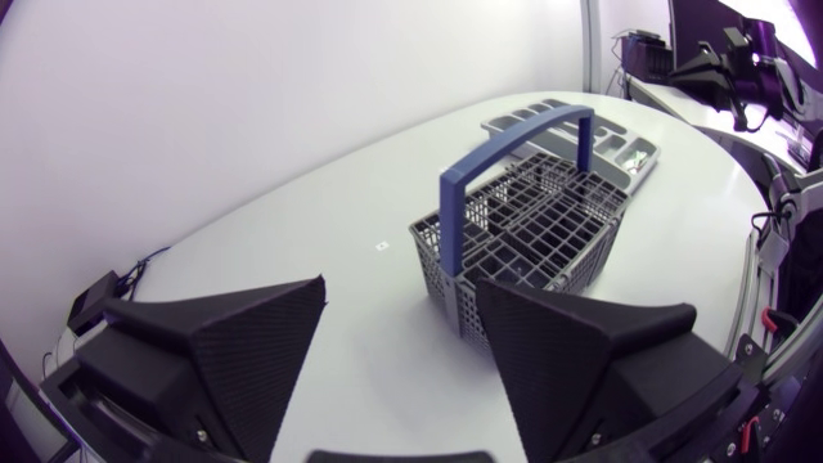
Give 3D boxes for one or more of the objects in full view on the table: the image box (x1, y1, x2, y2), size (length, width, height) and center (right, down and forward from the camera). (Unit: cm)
gray dishwasher cutlery basket: [410, 105, 629, 354], [26.5, 14.8, 21.1], [14.1, -1.1, 28.7] cm

